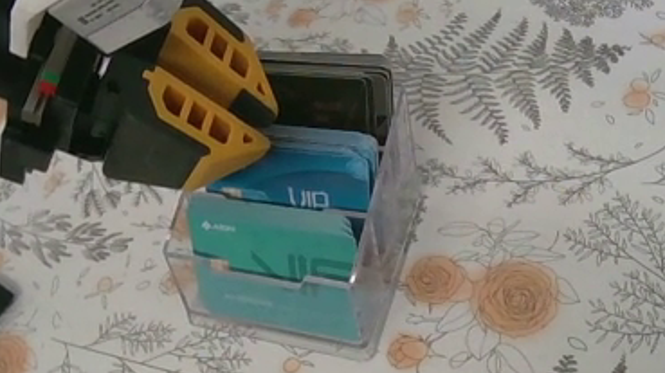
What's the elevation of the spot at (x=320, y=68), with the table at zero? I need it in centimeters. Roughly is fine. ~8 centimeters
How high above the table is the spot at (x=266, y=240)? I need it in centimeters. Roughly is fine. ~5 centimeters
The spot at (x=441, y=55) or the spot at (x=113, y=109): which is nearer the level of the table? the spot at (x=441, y=55)
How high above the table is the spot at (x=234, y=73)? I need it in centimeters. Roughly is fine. ~11 centimeters
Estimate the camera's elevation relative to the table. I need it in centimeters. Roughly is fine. ~31 centimeters
